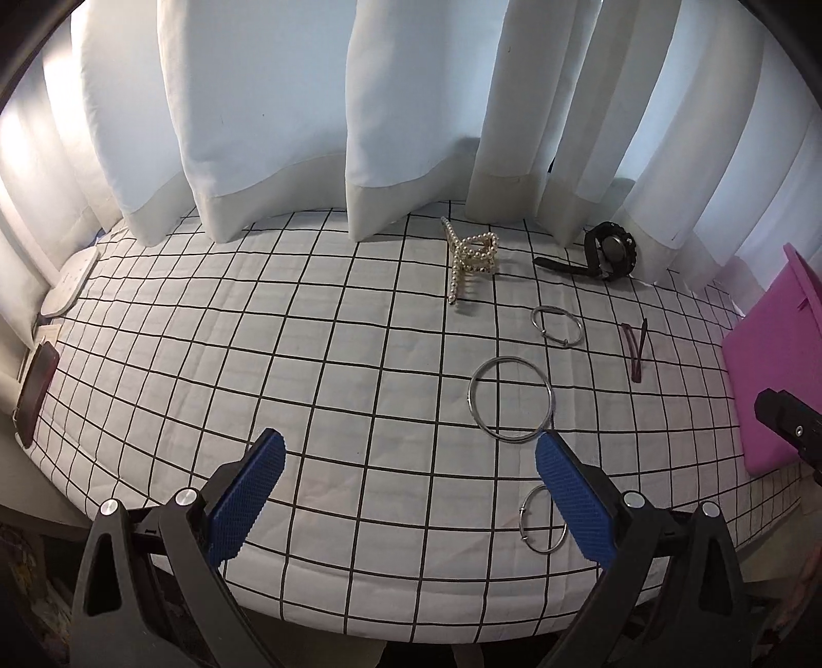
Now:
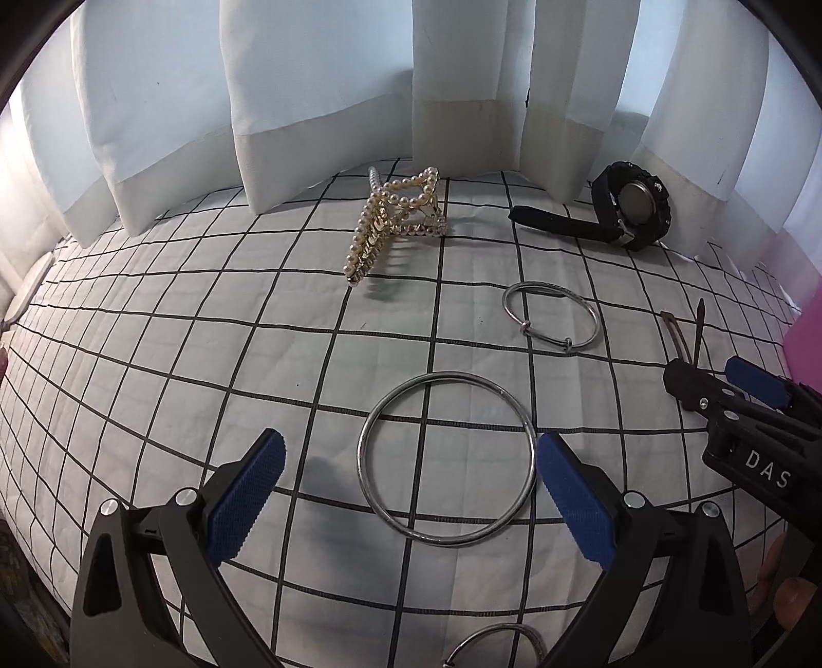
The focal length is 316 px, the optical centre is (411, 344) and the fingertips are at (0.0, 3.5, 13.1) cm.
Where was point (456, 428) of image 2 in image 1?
[513, 384]
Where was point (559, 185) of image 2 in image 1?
[563, 232]
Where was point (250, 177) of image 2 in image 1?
[357, 215]
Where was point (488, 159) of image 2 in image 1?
[516, 211]
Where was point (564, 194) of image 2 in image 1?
[566, 239]
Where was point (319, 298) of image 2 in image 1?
[427, 312]
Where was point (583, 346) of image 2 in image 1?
[574, 343]
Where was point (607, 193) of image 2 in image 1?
[594, 242]
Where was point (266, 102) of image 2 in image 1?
[381, 166]
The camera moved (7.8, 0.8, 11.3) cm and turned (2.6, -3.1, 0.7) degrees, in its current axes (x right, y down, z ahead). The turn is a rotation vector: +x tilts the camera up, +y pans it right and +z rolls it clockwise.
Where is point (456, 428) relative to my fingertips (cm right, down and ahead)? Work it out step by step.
Match in image 1: (513, 384)
Lens distortion: too large to triangulate
Estimated depth ≈ 12.4 cm
Right of the camera = (x - centre x) * depth / focal length = (456 - 411) * 12.4 / 316 = 1.8 cm
Down from the camera = (y - centre y) * depth / focal length = (428 - 344) * 12.4 / 316 = 3.3 cm
From the fingertips = (right, down, depth) - fingertips = (1.8, 3.3, 12.4) - (0.0, 3.5, 13.1) = (1.8, -0.2, -0.7) cm
Between the fingers? yes
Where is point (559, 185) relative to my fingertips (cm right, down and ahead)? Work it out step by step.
Match in image 1: (563, 232)
Lens distortion: too large to triangulate
Estimated depth ≈ 20.0 cm
Right of the camera ≈ 11.4 cm
Down from the camera ≈ -12.2 cm
From the fingertips = (right, down, depth) - fingertips = (11.4, -12.2, 20.0) - (0.0, 3.5, 13.1) = (11.4, -15.7, 6.9) cm
Between the fingers? no
